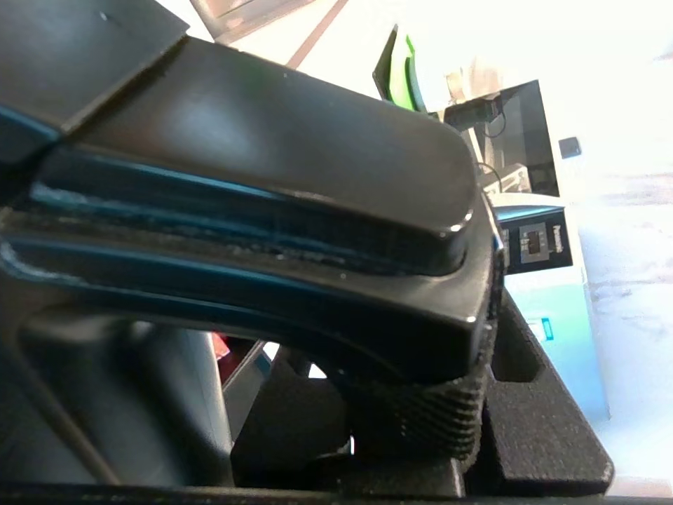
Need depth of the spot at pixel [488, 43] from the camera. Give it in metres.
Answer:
1.3
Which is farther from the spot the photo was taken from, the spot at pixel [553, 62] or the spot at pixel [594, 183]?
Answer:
spot at pixel [553, 62]
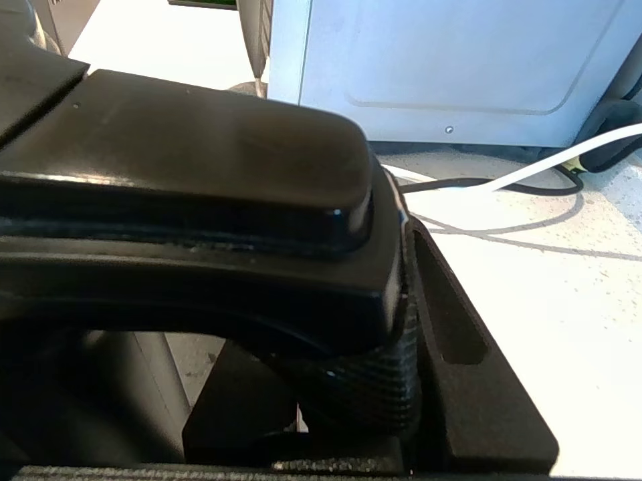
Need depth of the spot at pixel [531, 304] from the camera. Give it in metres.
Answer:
0.3
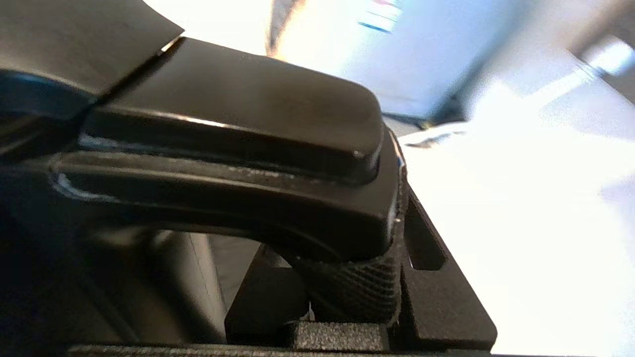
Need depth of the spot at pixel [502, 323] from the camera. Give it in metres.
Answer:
0.5
